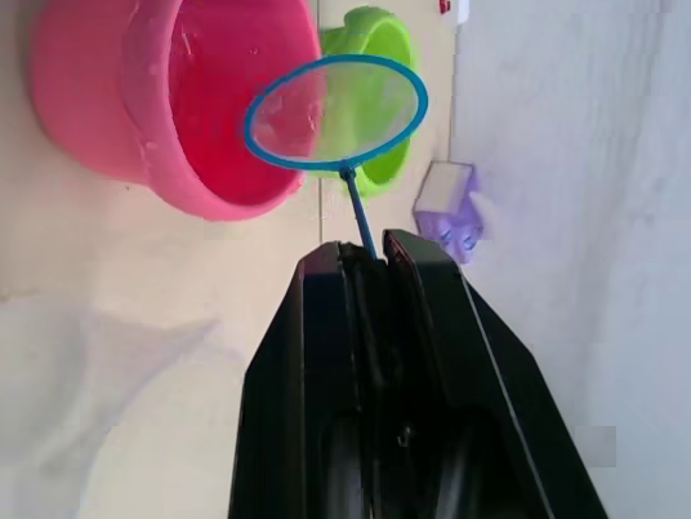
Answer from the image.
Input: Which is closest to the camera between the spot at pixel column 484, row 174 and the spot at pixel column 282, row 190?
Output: the spot at pixel column 282, row 190
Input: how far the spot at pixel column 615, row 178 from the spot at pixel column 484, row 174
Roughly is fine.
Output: roughly 18 centimetres
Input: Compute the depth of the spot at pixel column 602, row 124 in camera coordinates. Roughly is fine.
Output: roughly 68 centimetres
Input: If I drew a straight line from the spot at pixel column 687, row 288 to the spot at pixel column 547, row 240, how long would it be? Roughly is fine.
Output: roughly 19 centimetres
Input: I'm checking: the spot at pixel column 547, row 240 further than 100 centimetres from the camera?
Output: no
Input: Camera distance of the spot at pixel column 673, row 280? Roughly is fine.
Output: roughly 71 centimetres
